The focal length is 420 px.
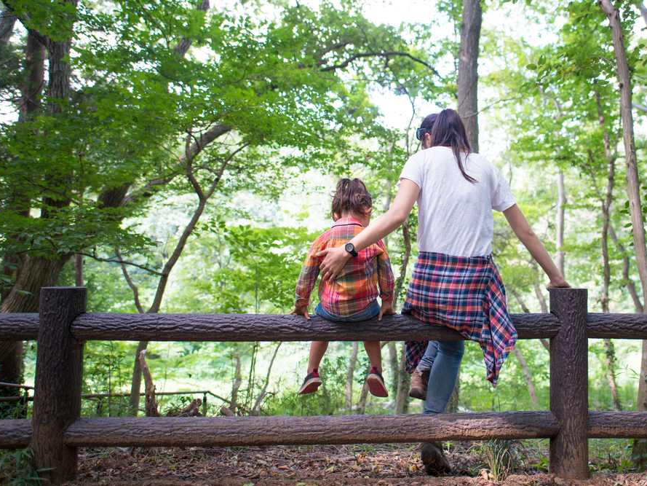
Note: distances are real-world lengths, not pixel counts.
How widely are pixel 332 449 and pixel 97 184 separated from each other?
13.7 ft

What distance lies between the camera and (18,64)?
640 centimetres

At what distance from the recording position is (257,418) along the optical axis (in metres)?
2.31

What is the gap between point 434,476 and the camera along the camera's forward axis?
2.45 m

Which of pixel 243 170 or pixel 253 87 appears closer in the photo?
pixel 253 87

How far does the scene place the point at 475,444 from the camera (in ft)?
10.6

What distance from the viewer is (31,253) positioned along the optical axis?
4.78 m

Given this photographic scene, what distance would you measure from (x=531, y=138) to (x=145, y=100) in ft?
22.8

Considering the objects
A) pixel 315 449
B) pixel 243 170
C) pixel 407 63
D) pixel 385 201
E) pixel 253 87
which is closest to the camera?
pixel 315 449

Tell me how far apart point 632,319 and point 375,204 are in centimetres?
1036

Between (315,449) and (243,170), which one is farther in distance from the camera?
(243,170)

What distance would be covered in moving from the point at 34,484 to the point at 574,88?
9007mm

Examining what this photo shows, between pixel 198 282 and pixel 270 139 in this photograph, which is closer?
pixel 270 139

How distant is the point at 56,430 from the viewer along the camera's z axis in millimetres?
2207

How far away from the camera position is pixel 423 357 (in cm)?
257

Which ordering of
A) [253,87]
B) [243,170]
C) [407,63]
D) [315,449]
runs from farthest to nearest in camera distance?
[407,63] > [243,170] > [253,87] > [315,449]

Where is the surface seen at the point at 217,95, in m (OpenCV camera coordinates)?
(-1.20, -1.66, 4.80)

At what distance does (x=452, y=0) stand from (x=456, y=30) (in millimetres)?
629

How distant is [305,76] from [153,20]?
6.60ft

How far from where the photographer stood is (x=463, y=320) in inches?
85.2

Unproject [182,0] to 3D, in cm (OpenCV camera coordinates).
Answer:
(-181, -310, 542)

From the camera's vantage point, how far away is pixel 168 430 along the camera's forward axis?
225 cm

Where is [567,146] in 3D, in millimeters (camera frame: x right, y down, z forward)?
(4440, -1762, 7750)
